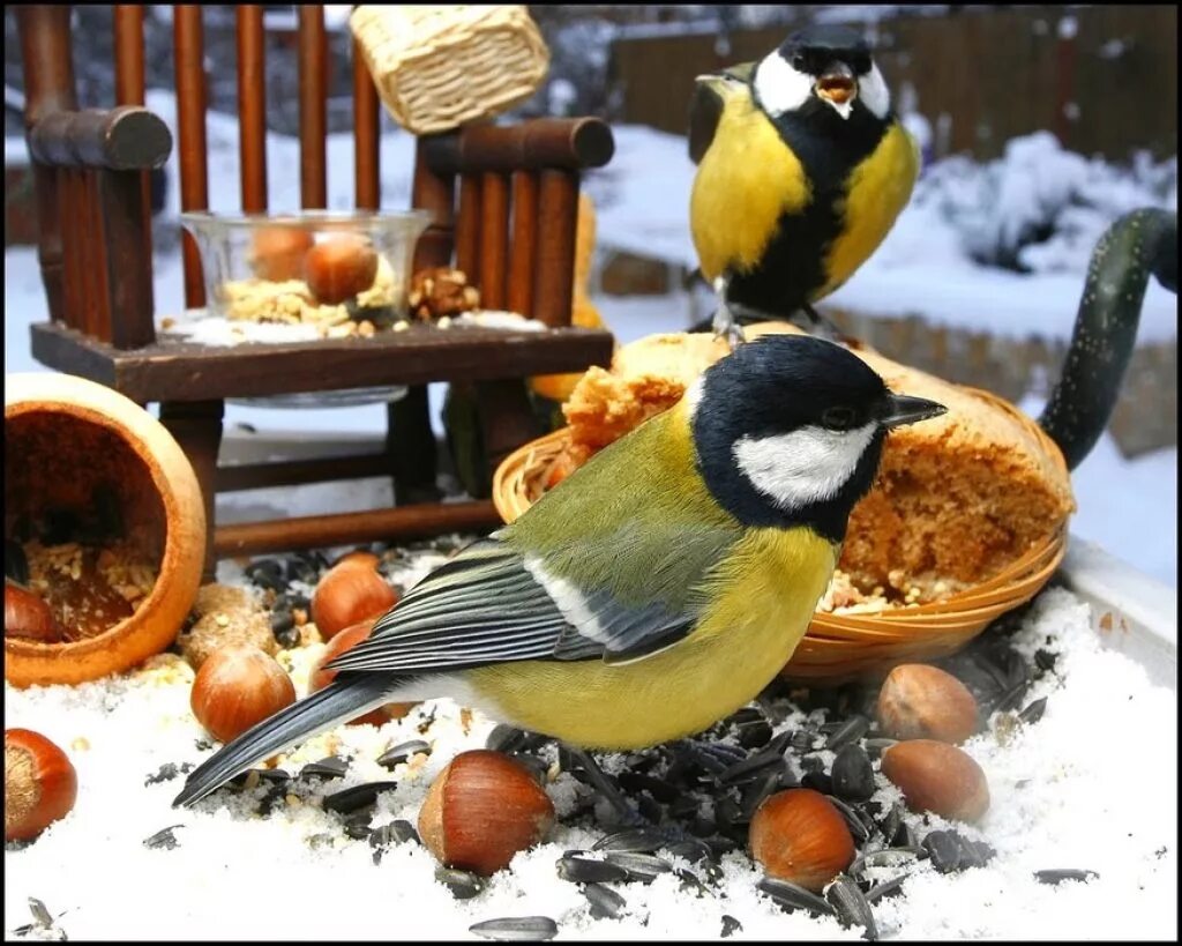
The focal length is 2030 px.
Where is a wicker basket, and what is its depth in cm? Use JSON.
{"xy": [847, 632], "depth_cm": 36.3}
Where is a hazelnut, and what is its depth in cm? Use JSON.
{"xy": [484, 811], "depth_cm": 31.9}
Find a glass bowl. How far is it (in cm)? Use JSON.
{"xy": [308, 265], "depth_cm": 46.8}
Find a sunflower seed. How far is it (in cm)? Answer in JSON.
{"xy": [517, 929], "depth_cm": 30.6}
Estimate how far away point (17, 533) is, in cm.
42.4
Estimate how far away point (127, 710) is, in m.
0.379
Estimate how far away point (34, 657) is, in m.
0.381
